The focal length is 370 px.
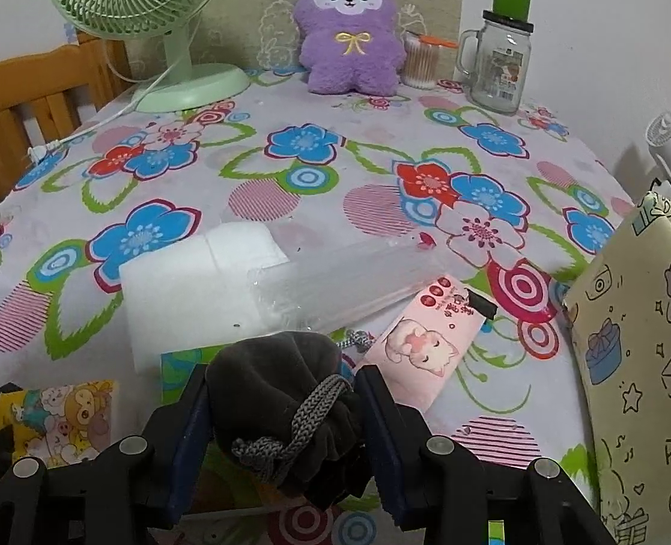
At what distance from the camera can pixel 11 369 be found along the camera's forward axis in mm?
152

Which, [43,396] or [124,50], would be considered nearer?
[43,396]

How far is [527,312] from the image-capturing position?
20.8 cm

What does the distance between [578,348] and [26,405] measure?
0.948 feet

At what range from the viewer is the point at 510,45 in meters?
0.385

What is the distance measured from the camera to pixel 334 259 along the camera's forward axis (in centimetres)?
22.9

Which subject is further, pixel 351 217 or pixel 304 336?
pixel 351 217

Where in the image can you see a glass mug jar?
(498,62)

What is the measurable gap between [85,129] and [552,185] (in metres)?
0.561

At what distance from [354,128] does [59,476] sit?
1.244 ft

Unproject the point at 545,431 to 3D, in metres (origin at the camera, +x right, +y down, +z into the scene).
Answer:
(0.110, 0.078, 0.155)

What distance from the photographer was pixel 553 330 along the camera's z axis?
0.654ft

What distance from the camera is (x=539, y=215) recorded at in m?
0.282

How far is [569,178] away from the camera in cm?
34.2

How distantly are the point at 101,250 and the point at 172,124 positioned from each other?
22.1cm

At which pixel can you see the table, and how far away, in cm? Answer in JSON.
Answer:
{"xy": [349, 182], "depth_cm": 29.1}

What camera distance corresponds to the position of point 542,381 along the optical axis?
0.575 ft

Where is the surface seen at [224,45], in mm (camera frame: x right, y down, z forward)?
(-172, -381, 512)

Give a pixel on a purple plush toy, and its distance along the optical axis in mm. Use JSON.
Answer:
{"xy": [349, 31], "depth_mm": 399}

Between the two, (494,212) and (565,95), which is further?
(565,95)
